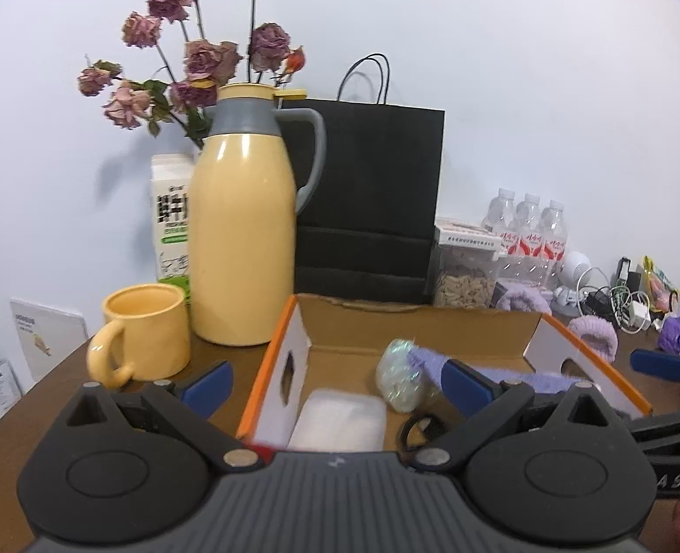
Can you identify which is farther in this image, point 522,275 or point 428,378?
point 522,275

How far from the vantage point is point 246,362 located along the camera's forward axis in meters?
0.355

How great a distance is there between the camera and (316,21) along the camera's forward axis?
485 mm

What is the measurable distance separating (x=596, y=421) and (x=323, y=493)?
79 mm

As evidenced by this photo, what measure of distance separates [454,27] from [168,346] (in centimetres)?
71.3

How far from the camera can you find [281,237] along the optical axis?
0.380m

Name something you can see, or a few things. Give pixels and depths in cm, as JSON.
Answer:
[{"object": "yellow thermos", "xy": [243, 235], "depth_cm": 35.0}, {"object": "shiny crinkled ball", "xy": [399, 375], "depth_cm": 27.5}, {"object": "open cardboard box", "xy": [423, 316], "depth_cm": 37.6}, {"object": "white packet", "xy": [340, 419], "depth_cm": 22.0}]

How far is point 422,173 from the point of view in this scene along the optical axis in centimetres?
46.1

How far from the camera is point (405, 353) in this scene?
0.288 metres

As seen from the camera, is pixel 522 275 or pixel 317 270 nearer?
pixel 317 270

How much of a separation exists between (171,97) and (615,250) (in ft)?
3.294

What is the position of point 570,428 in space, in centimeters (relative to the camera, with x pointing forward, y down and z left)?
(5.8, 3.6, -5.6)

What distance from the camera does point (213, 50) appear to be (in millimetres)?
323

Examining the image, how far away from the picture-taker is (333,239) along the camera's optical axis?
503mm

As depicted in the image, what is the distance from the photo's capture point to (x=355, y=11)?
18.73 inches

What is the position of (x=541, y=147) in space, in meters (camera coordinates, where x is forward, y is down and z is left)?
(0.542, -0.265, -0.413)

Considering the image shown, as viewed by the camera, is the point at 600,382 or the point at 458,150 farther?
the point at 458,150

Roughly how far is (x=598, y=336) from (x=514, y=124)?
1.393ft
